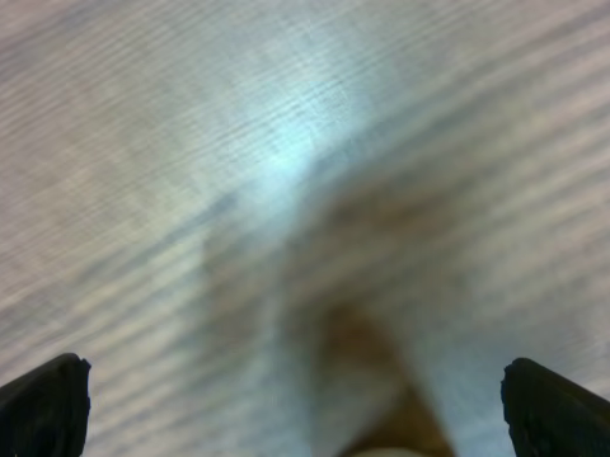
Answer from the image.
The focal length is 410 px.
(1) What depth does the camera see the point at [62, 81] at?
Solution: About 15.4 centimeters
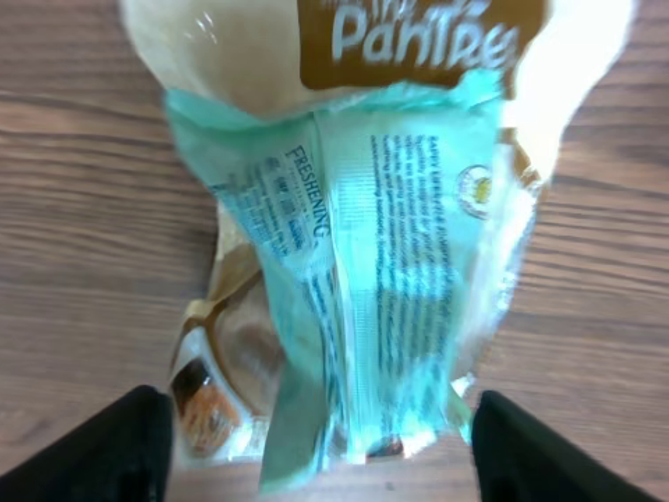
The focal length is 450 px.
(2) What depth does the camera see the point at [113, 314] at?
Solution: About 20.0 centimeters
